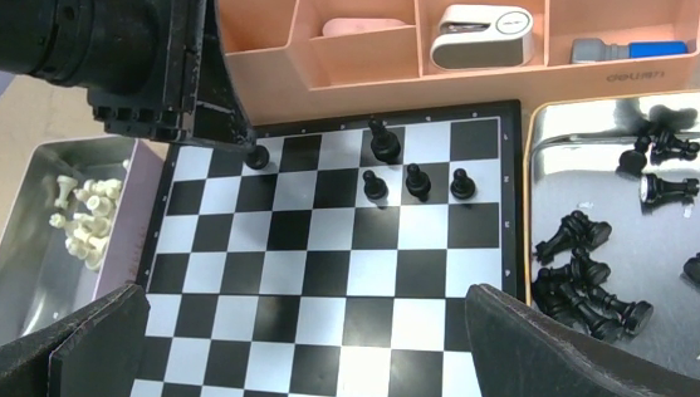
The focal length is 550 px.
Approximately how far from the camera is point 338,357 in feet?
1.10

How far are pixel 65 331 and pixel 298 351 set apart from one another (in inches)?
10.02

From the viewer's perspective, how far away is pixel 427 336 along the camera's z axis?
0.33m

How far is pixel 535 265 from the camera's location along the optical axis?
1.112 feet

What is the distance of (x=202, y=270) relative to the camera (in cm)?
39.2

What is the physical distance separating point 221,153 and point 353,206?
0.13m

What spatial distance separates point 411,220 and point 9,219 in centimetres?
32.9

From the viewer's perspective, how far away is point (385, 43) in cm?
39.5

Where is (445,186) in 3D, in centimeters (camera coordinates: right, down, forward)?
(6.2, -0.7, 36.8)

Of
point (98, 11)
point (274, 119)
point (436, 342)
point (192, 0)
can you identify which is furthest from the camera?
point (274, 119)

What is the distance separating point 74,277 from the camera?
44.4cm

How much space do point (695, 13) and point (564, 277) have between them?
0.17m

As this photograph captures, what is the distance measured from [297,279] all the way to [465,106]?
167 millimetres

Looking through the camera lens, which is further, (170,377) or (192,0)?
(170,377)

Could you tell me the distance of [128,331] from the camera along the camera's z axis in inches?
5.10

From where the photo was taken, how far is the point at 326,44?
1.323 ft

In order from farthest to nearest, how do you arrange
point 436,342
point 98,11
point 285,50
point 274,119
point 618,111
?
1. point 274,119
2. point 285,50
3. point 618,111
4. point 436,342
5. point 98,11

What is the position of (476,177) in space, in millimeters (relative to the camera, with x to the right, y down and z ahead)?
(82, -13, 365)

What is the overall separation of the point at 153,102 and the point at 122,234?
15.2 cm

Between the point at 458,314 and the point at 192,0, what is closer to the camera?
the point at 192,0

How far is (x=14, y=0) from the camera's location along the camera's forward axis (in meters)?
0.23

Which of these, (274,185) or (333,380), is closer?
(333,380)

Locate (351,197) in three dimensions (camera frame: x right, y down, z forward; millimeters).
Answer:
(0, 0, 384)
